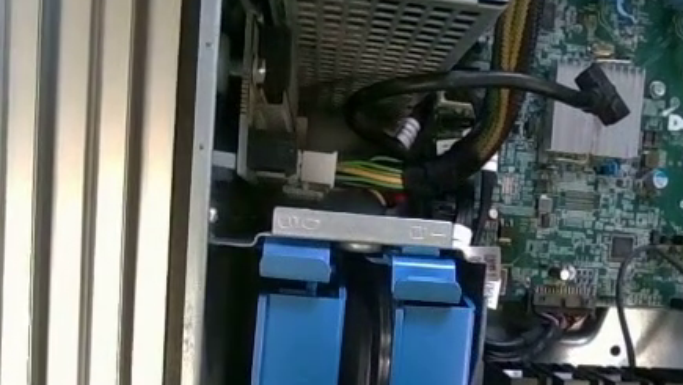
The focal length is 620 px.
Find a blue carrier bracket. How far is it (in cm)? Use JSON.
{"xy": [299, 321], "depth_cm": 15.2}
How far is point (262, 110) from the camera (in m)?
0.174
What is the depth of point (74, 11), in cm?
28.3
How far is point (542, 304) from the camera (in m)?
0.303
